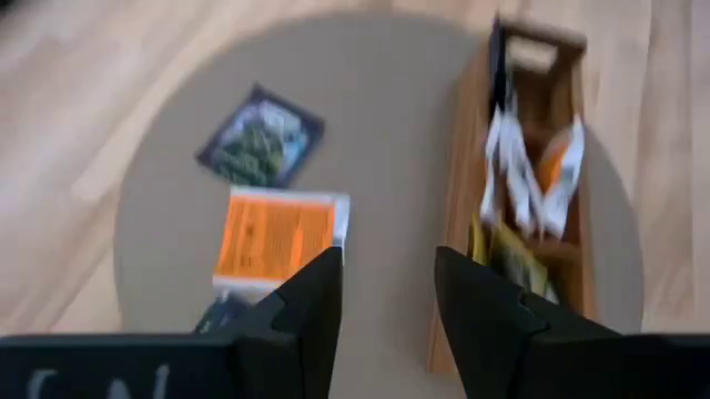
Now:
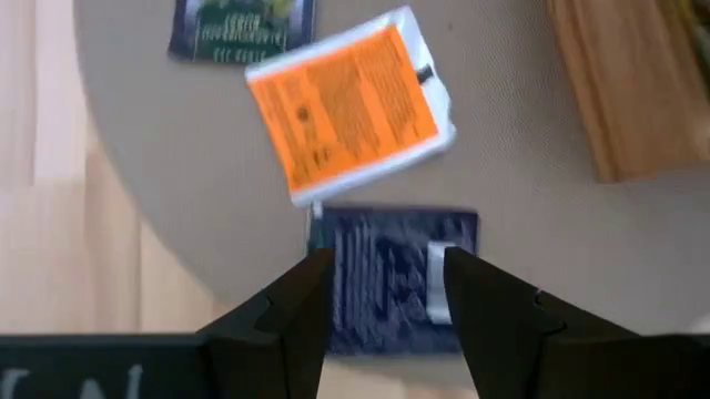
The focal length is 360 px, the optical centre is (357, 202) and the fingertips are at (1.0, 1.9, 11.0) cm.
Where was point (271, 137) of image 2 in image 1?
[223, 235]
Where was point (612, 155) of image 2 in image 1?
[434, 351]
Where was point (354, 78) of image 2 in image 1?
[294, 224]
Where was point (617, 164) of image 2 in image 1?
[433, 359]
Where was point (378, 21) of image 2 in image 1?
[326, 196]
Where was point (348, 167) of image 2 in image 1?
[259, 277]
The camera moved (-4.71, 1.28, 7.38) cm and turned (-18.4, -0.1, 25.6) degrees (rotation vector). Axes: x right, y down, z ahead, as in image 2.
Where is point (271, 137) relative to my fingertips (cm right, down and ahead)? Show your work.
Same point in image 1: (223, 235)
Lens distortion: small
With the camera's turn undone = (223, 235) rotated by (18.4, 0.1, -25.6) degrees = (226, 177)
Disparity in x = 226 - 271 = -45 px
Pixels from centre = 226 - 357 = -131 px
Depth = (focal length × move right - pixels from centre × move ahead) / disparity = (360 × (-4.71) - (-131) × 7.38) / (-45) = (-1695.6 - (-966.78)) / (-45) = -728.82 / (-45) = 16.2 cm
Right of the camera = (x - centre x) × depth / focal length = (271 - 357) × 16.2 / 360 = -3.9 cm
Down from the camera = (y - centre y) × depth / focal length = (137 - 202) × 16.2 / 360 = -2.9 cm
From the fingertips = (right, down, depth) - fingertips = (-3.9, -2.9, 16.2) - (1.0, 1.9, 11.0) = (-4.9, -4.8, 5.2) cm
Is that point where the fingertips would close? no
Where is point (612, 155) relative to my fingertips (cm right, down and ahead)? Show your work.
Same point in image 1: (434, 351)
Lens distortion: small
With the camera's turn undone = (434, 351) rotated by (18.4, 0.1, -25.6) degrees = (459, 187)
Disparity in x = 459 - 612 = -153 px
Pixels from centre = 459 - 357 = 102 px
Depth = (focal length × move right - pixels from centre × move ahead) / disparity = (360 × (-4.71) - 102 × 7.38) / (-153) = (-1695.6 - 752.76) / (-153) = -2448.36 / (-153) = 16.0 cm
Right of the camera ≈ 11.5 cm
Down from the camera ≈ -2.1 cm
From the fingertips = (right, down, depth) - fingertips = (11.5, -2.1, 16.0) - (1.0, 1.9, 11.0) = (10.5, -4.0, 5.0) cm
Is that point where the fingertips would close? no
